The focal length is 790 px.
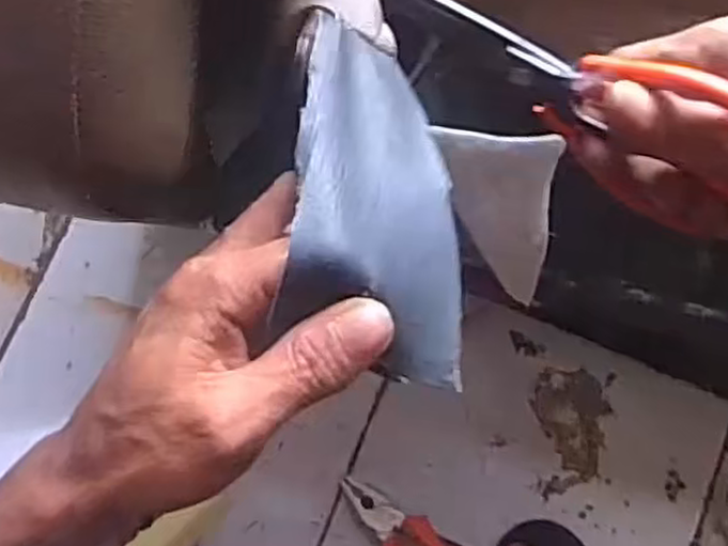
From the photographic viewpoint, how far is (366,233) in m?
0.270

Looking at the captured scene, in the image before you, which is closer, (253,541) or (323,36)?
(323,36)

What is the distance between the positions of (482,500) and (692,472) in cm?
18.7

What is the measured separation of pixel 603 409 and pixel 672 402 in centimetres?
6.4

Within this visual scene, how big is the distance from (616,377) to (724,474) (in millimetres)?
127

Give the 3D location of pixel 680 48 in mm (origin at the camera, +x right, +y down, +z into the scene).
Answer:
(129, -92, 318)

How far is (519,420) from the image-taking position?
68.4cm

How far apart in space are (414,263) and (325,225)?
0.110 feet

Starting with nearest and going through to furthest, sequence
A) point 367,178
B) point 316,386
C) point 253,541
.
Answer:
1. point 316,386
2. point 367,178
3. point 253,541

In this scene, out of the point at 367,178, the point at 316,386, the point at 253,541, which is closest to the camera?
the point at 316,386

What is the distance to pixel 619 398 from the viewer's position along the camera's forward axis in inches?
27.09

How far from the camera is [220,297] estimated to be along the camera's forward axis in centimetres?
26.0

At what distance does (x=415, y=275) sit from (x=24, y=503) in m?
0.152

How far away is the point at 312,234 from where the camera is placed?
10.33 inches

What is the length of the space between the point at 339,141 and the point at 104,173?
11.0 centimetres

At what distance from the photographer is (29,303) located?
65.1cm

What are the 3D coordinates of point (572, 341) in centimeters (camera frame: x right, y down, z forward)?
(18.1, 5.8, 69.0)

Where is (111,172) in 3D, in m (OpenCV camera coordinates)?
(-0.107, -0.043, 0.332)

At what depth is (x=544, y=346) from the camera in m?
0.688

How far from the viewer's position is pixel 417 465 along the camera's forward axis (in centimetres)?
67.1

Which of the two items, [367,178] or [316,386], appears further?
[367,178]

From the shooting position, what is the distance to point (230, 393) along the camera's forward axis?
24.9 cm

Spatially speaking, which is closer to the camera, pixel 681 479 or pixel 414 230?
pixel 414 230
